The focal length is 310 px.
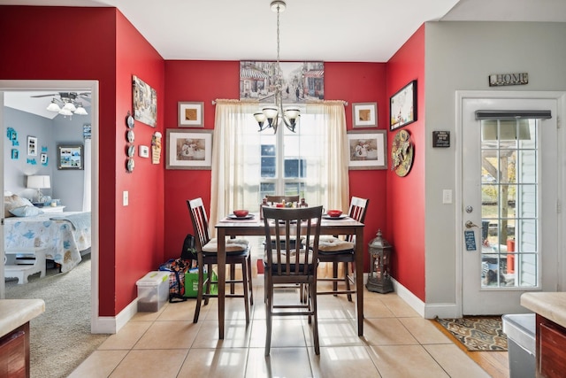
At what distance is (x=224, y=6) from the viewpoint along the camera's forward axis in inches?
109

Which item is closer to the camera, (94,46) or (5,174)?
(94,46)

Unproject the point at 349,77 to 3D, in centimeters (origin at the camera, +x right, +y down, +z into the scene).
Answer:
(86, -144, 401)

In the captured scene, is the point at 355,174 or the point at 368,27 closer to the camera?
the point at 368,27

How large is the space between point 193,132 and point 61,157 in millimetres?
4518

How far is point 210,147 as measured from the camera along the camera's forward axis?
3953mm

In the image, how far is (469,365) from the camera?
2.17 meters

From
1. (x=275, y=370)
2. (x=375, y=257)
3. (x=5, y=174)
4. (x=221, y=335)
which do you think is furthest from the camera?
(x=5, y=174)

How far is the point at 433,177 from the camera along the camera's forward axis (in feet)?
9.72

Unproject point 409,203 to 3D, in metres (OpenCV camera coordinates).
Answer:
(1.36, 0.15, 3.34)

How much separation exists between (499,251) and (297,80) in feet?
9.54

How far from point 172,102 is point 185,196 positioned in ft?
3.92

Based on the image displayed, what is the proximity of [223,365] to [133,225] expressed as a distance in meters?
1.61

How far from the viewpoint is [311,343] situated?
8.06ft

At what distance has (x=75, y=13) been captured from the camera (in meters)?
2.66

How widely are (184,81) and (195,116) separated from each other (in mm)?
467

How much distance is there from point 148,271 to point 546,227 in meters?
4.05

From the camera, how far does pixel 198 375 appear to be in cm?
206

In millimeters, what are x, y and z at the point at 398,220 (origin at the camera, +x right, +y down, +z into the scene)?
(1356, 374, 3648)

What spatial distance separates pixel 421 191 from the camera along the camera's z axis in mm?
3039

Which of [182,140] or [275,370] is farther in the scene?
[182,140]

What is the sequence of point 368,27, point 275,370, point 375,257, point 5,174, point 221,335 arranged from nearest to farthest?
point 275,370
point 221,335
point 368,27
point 375,257
point 5,174

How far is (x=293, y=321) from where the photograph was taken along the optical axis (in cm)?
284
